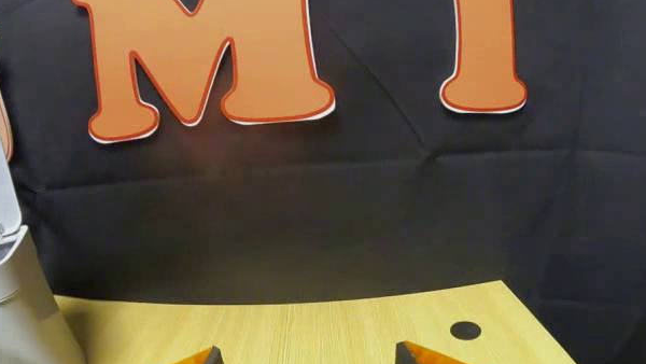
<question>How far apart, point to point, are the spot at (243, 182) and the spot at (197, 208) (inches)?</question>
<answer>Around 3.9 in</answer>
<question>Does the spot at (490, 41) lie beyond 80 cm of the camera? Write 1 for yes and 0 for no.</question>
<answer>0</answer>
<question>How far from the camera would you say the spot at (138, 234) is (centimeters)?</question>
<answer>Around 57.5 cm</answer>
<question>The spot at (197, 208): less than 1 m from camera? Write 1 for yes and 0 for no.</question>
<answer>1</answer>
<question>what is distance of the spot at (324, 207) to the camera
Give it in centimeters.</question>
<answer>Around 58.1 cm</answer>
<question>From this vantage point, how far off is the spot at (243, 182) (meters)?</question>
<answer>Around 0.553 m</answer>
